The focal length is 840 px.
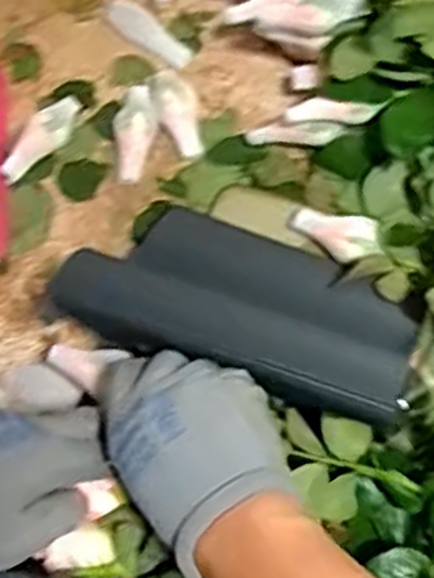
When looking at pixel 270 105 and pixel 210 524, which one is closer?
pixel 210 524

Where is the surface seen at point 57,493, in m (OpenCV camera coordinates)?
(-0.085, 0.110, 0.485)

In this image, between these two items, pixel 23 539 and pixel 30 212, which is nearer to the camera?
pixel 23 539

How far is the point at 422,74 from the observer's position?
24.23 inches

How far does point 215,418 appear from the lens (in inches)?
17.45

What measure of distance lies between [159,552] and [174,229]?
22.1cm

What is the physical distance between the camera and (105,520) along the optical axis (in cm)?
53.1

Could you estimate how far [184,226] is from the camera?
615 mm

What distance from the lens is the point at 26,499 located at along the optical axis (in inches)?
18.21

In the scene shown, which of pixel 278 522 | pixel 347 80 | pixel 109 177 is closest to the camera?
pixel 278 522

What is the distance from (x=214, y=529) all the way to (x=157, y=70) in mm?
440

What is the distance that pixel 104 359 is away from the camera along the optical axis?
1.803 ft

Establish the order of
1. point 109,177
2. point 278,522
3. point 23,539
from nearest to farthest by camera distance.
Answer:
point 278,522 < point 23,539 < point 109,177

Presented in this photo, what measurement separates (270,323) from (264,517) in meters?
0.132

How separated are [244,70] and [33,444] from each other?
0.408 m

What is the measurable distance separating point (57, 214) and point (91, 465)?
0.259 m

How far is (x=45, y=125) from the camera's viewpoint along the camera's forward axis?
71.2 cm

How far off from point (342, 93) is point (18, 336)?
0.315 meters

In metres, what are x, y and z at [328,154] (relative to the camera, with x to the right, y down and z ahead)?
(0.092, -0.111, 0.684)

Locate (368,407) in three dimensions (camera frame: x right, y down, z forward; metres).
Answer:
(0.083, 0.065, 0.468)

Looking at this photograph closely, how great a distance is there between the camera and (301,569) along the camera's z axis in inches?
15.73

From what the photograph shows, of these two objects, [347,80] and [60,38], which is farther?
[60,38]

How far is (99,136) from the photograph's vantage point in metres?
0.731
